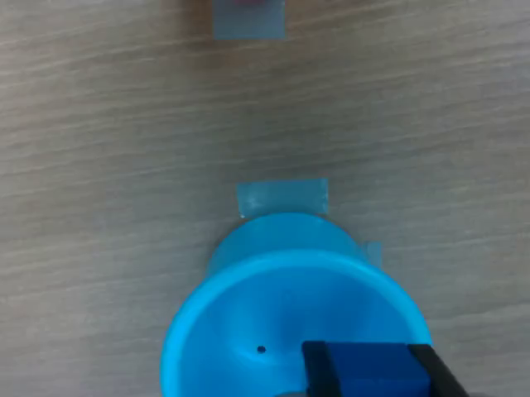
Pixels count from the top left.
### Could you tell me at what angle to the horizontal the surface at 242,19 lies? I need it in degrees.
1

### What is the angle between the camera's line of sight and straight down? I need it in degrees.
16

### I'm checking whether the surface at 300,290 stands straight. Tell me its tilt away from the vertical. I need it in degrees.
86

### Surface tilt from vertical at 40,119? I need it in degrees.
90

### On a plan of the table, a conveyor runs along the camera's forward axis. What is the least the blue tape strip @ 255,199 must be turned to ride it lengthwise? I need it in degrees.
88

